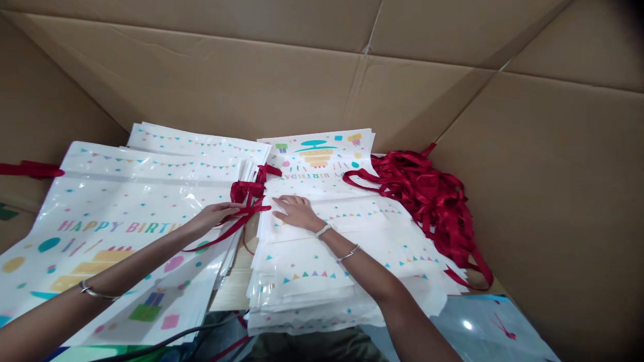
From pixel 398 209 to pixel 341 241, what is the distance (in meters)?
0.24

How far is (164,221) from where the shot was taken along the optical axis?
40.1 centimetres

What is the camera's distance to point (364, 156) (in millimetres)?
653

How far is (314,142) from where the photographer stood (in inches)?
23.85

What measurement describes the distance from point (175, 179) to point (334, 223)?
0.47m

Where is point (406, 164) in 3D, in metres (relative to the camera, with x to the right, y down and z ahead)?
(0.318, -0.084, 0.615)

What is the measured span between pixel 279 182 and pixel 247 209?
0.506 feet

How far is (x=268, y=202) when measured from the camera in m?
0.47

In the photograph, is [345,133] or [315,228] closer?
[315,228]

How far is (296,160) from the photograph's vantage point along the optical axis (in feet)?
2.10

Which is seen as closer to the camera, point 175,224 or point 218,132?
point 175,224

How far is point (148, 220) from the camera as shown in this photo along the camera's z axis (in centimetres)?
39.9

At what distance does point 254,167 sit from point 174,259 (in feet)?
1.11

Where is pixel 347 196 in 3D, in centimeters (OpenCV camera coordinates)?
(7.9, 6.5, 51.1)

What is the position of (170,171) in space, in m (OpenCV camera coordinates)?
(-0.433, -0.036, 0.458)

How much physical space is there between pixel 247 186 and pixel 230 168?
8.3cm

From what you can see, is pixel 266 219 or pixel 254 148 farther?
pixel 254 148

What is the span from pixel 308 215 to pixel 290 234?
0.07 m

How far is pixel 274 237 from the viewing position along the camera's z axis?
378mm

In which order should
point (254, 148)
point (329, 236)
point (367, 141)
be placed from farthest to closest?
1. point (367, 141)
2. point (254, 148)
3. point (329, 236)

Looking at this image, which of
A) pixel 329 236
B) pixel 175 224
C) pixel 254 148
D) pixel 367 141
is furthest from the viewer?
pixel 367 141

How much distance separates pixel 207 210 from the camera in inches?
13.07

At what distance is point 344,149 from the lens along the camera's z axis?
2.063 feet
